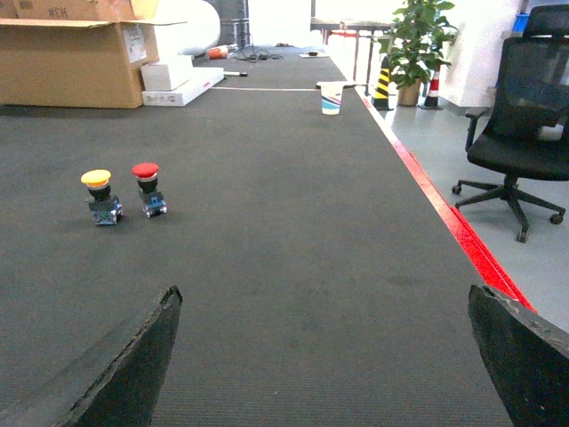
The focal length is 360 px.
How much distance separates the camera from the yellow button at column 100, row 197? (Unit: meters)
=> Approx. 0.512 meters
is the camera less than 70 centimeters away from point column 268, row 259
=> Yes
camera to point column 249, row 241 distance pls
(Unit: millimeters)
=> Approx. 506 millimeters
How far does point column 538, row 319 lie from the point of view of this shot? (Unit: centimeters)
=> Approx. 8.2 centimeters
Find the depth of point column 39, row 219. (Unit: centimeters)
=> Approx. 54.8 centimeters
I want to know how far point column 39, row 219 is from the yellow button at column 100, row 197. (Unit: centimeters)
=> Approx. 12.3 centimeters
